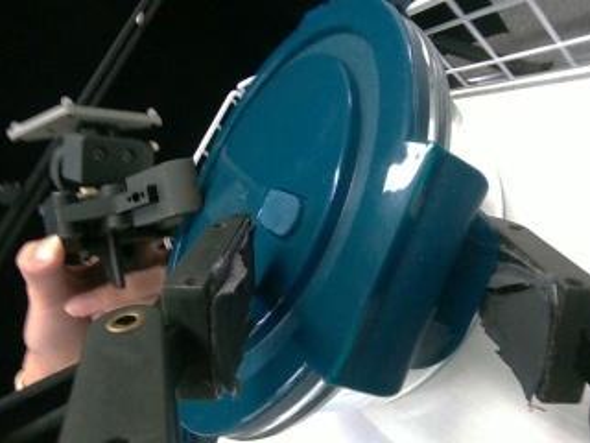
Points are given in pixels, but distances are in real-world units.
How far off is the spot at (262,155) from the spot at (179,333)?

9.7 cm

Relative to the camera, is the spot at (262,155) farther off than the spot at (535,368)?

yes

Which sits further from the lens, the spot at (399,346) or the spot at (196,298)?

the spot at (399,346)

